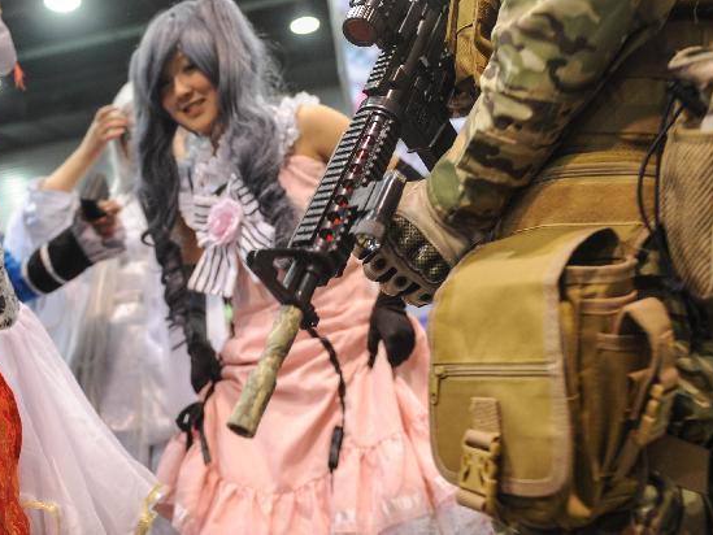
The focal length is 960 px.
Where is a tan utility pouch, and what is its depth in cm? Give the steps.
Position in the image: (547, 377)
Endpoints: (537, 525), (560, 226)
Size in pixels = √((560 − 537)² + (525 − 226)²) = 300 px
True size ≈ 23.4 cm
Depth = focal length × true size ÷ size in pixels = 960 × 23.4 ÷ 300 = 74.9 cm
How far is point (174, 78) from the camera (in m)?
1.607
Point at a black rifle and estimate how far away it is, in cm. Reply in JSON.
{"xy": [368, 142], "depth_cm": 100.4}
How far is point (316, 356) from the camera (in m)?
1.394
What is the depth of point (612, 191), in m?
0.805
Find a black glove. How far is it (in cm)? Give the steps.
Position in the image: (187, 314)
Endpoints: (165, 242), (209, 382)
Size in pixels = √((209 − 165)² + (382 − 242)²) = 147 px
True size ≈ 23.7 cm
Depth = focal length × true size ÷ size in pixels = 960 × 23.7 ÷ 147 = 154.8 cm
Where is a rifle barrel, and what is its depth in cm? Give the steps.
Position in the image: (265, 373)
Endpoints: (239, 434), (295, 307)
Size in pixels = √((295 − 239)² + (434 − 307)²) = 139 px
True size ≈ 11.7 cm
Depth = focal length × true size ÷ size in pixels = 960 × 11.7 ÷ 139 = 80.8 cm
